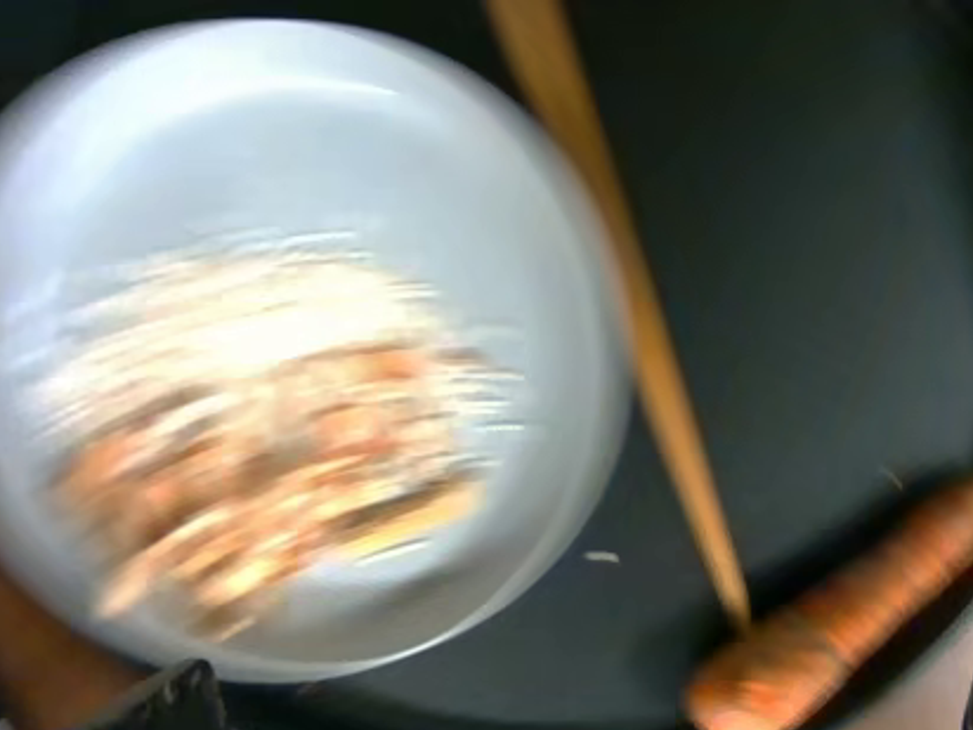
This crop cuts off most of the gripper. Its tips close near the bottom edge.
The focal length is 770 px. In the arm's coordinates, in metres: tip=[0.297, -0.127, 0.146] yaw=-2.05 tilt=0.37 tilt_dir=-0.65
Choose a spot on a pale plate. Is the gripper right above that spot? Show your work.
Pale plate: pixel (270, 213)
Going straight down, the gripper lands at: (568, 485)
Offset right in the picture: about -0.091 m
Offset up in the picture: about 0.084 m
Picture right, in the arm's axes = (cos(yaw), sin(yaw)) = (cos(-2.05), sin(-2.05)) = (-0.461, -0.887)
Picture up, in the arm's axes = (-sin(yaw), cos(yaw)) = (0.887, -0.461)
Move = offset right * picture right + offset up * picture up = -0.091 * (-0.461, -0.887) + 0.084 * (0.887, -0.461) = (0.116, 0.042) m
Goal = tip + move = (0.297, -0.127) + (0.116, 0.042) = (0.413, -0.085) m
Length of the move = sqrt(0.116^2 + 0.042^2) = 0.123 m
Lined up (within 0.02 m)? 0.123 >= 0.02, so no
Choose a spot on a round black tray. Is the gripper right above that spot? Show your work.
Round black tray: pixel (931, 213)
Going straight down, the gripper lands at: (568, 485)
Offset right in the picture: about 0.120 m
Offset up in the picture: about 0.092 m
Picture right, in the arm's axes = (cos(yaw), sin(yaw)) = (cos(-2.05), sin(-2.05)) = (-0.461, -0.887)
Picture up, in the arm's axes = (-sin(yaw), cos(yaw)) = (0.887, -0.461)
Move = offset right * picture right + offset up * picture up = 0.120 * (-0.461, -0.887) + 0.092 * (0.887, -0.461) = (0.026, -0.149) m
Goal = tip + move = (0.297, -0.127) + (0.026, -0.149) = (0.323, -0.276) m
Length of the move = sqrt(0.026^2 + (-0.149)^2) = 0.151 m
Lined up (within 0.02 m)? 0.151 >= 0.02, so no
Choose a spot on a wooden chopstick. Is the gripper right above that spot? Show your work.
Wooden chopstick: pixel (636, 308)
Going straight down, the gripper lands at: (568, 485)
Offset right in the picture: about 0.021 m
Offset up in the picture: about 0.058 m
Picture right, in the arm's axes = (cos(yaw), sin(yaw)) = (cos(-2.05), sin(-2.05)) = (-0.461, -0.887)
Picture up, in the arm's axes = (-sin(yaw), cos(yaw)) = (0.887, -0.461)
Move = offset right * picture right + offset up * picture up = 0.021 * (-0.461, -0.887) + 0.058 * (0.887, -0.461) = (0.042, -0.045) m
Goal = tip + move = (0.297, -0.127) + (0.042, -0.045) = (0.339, -0.172) m
Length of the move = sqrt(0.042^2 + (-0.045)^2) = 0.062 m
Lined up (within 0.02 m)? 0.062 >= 0.02, so no
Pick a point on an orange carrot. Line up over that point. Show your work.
Orange carrot: pixel (846, 613)
Going straight down, the gripper lands at: (568, 485)
Offset right in the picture: about 0.092 m
Offset up in the picture: about -0.041 m
Picture right, in the arm's axes = (cos(yaw), sin(yaw)) = (cos(-2.05), sin(-2.05)) = (-0.461, -0.887)
Picture up, in the arm's axes = (-sin(yaw), cos(yaw)) = (0.887, -0.461)
Move = offset right * picture right + offset up * picture up = 0.092 * (-0.461, -0.887) + (-0.041) * (0.887, -0.461) = (-0.079, -0.063) m
Goal = tip + move = (0.297, -0.127) + (-0.079, -0.063) = (0.218, -0.190) m
Length of the move = sqrt((-0.079)^2 + (-0.063)^2) = 0.101 m
Lined up before the move (within 0.02 m)? 0.101 >= 0.02, so no
